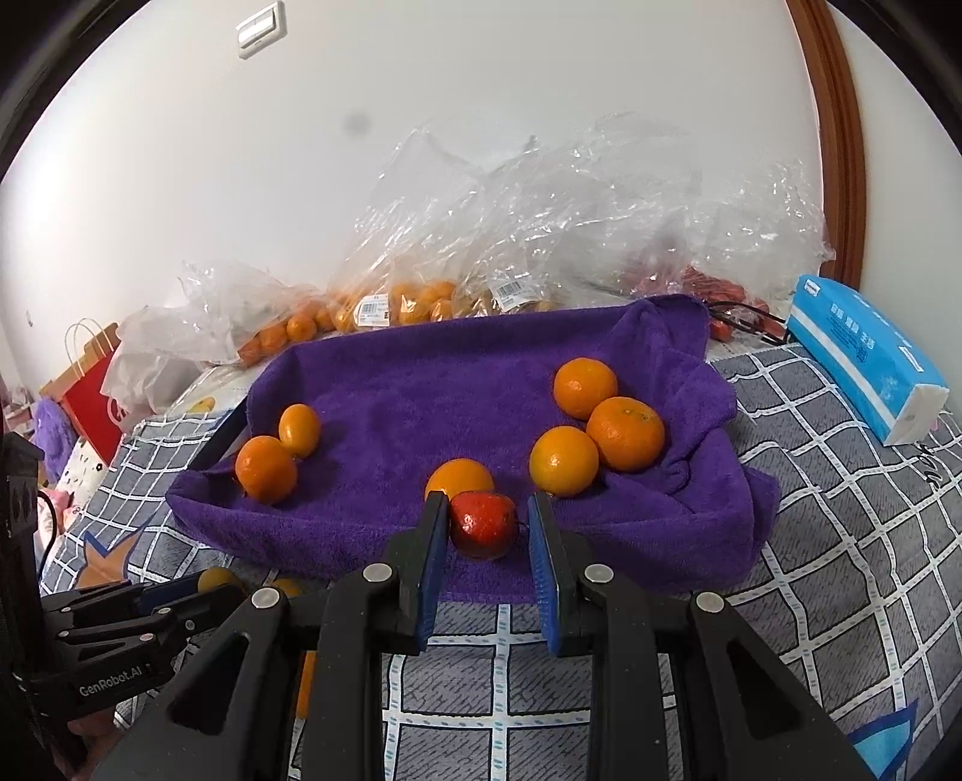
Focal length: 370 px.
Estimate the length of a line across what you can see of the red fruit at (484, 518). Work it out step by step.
True size ~ 2.3 cm
Opposite edges: (484, 491), (484, 560)
Apparent size = 560 - 491 = 69 px
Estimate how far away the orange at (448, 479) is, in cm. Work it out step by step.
True size ~ 3.0 cm
Opposite edges: (426, 483), (489, 472)
Apparent size = sqrt((489 - 426)**2 + (483 - 472)**2) = 64 px
Depth = focal length * true size / apparent size = 370 * 3.0 / 64 = 17.3 cm
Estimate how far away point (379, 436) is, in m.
0.244
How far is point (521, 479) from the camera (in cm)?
19.6
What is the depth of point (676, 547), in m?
0.121
